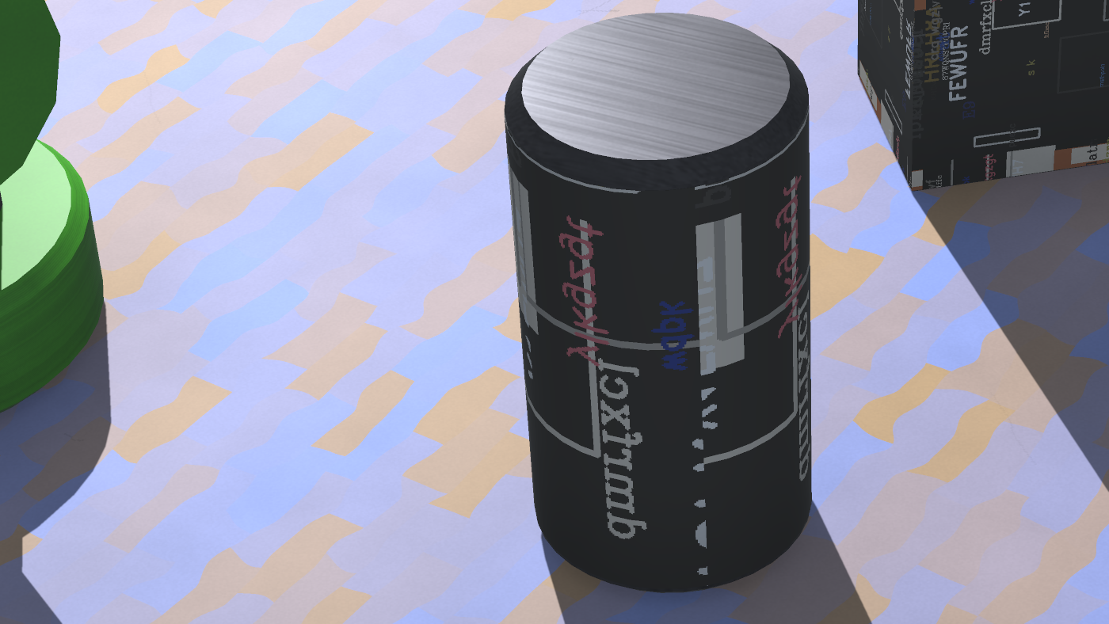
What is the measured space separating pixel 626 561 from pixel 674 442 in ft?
0.13

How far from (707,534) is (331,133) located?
0.23 metres

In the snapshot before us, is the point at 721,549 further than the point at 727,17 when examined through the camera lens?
No

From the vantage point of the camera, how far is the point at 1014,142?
2.792 feet

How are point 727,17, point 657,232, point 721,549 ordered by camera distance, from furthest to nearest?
point 727,17 > point 721,549 > point 657,232

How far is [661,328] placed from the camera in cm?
68.2

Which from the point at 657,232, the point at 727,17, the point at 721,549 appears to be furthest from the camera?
the point at 727,17

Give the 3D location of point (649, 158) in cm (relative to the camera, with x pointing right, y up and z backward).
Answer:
(2.0, 3.2, -66.0)

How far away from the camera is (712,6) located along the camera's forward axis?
937 mm

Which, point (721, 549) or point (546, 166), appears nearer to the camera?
point (546, 166)

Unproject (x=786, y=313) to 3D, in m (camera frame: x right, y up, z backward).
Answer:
(0.051, 0.000, -0.696)

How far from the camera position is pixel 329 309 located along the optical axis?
828 mm

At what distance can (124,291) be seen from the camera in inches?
33.04

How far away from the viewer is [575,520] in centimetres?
72.7

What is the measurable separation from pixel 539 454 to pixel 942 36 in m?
0.18

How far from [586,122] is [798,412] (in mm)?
92

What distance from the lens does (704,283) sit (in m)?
0.68

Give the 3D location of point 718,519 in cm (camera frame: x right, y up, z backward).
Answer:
(3.7, -4.7, -71.7)

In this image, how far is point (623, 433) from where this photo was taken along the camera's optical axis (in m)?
0.70

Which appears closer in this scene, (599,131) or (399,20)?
(599,131)

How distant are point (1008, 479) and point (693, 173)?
5.72 inches

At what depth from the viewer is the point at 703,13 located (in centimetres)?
93.4

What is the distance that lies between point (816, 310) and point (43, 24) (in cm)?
21.1
